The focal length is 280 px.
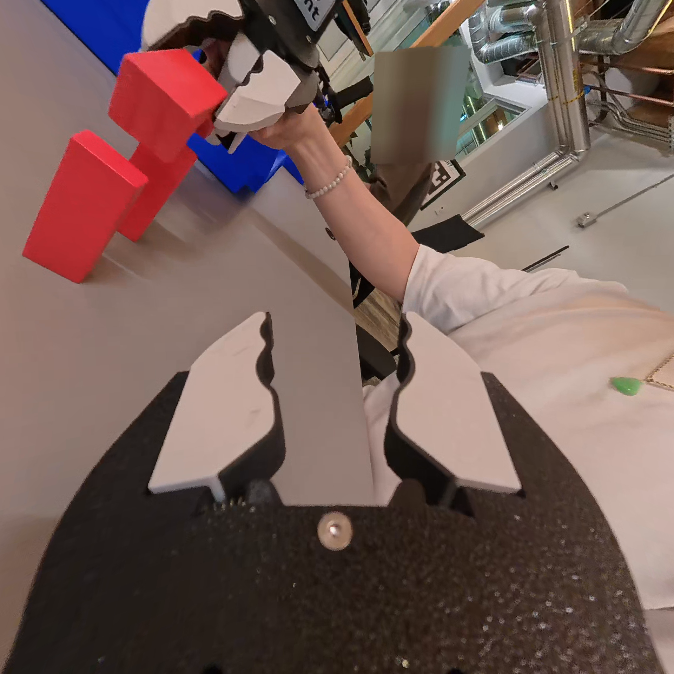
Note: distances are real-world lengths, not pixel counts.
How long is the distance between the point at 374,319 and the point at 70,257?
9.216ft

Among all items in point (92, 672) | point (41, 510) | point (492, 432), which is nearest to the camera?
point (92, 672)

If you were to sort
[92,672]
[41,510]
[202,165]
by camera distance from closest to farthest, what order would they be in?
[92,672]
[41,510]
[202,165]

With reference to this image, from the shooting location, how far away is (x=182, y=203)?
1.000 feet

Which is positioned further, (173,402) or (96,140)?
(96,140)

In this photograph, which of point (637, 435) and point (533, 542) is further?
point (637, 435)

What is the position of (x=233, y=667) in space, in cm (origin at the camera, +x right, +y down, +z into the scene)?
(-1.3, 4.2, 3.6)

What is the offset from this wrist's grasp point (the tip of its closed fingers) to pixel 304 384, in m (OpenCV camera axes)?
(-0.037, 0.065, 0.176)

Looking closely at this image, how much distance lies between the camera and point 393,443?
73mm

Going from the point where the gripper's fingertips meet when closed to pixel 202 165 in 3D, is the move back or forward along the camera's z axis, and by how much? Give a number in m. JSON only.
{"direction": "forward", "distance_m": 0.229}

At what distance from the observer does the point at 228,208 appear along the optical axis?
370mm

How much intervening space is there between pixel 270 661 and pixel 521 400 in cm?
36.5

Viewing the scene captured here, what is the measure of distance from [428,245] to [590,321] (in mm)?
1026

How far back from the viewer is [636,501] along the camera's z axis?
24.4 centimetres

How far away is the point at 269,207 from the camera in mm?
471

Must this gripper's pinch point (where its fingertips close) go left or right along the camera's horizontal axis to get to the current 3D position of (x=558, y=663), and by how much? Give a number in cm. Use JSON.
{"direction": "right", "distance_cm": 2.9}

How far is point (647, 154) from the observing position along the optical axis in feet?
9.099

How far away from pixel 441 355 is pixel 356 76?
6.336m

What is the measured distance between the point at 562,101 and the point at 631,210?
4.194 ft

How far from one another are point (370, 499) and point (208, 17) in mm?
409

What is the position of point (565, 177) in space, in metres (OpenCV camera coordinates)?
(2.649, -1.854, 3.285)

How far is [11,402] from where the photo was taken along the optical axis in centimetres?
13.8

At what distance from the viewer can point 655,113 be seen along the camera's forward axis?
2613mm

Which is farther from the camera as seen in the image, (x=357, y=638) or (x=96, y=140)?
(x=96, y=140)

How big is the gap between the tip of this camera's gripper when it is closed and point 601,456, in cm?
31.0

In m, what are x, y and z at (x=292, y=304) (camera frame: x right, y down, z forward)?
(-0.059, -0.043, 0.382)

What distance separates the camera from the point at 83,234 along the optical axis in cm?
16.2
